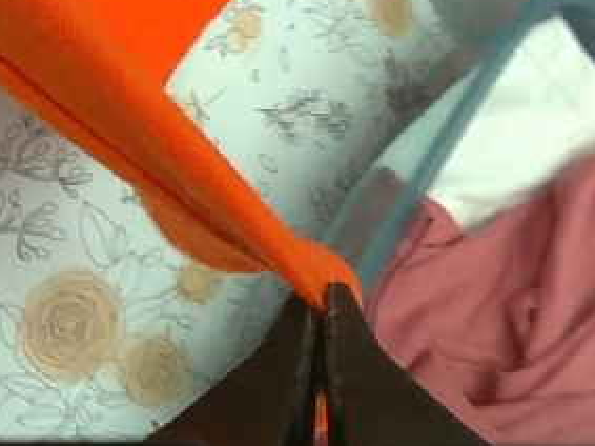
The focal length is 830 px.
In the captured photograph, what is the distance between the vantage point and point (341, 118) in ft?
1.246

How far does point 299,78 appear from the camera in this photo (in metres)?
0.362

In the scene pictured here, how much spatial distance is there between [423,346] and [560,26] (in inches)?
6.37

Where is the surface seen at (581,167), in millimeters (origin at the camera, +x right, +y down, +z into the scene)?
(130, -26, 373)

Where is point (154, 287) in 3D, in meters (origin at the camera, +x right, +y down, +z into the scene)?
(-0.055, 0.025, 0.322)

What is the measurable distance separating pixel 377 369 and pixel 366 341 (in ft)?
0.037

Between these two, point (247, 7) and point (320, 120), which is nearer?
point (247, 7)

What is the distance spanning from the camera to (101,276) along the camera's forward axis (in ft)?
1.007

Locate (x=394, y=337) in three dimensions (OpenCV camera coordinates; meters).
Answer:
(0.041, 0.048, 0.346)

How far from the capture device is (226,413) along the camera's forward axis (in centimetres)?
8.8

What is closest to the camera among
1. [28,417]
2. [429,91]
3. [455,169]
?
[28,417]

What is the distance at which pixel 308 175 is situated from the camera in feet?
1.209

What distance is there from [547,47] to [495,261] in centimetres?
10.3

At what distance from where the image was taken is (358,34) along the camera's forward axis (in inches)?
15.08

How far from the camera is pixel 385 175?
0.351m

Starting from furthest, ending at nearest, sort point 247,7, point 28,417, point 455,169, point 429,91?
point 429,91, point 455,169, point 247,7, point 28,417

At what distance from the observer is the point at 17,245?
286 millimetres

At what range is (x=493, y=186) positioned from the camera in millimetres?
372

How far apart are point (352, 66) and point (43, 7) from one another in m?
0.268

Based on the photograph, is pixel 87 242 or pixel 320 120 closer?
pixel 87 242

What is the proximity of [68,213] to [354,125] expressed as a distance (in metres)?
0.146

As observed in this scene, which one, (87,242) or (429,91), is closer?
(87,242)
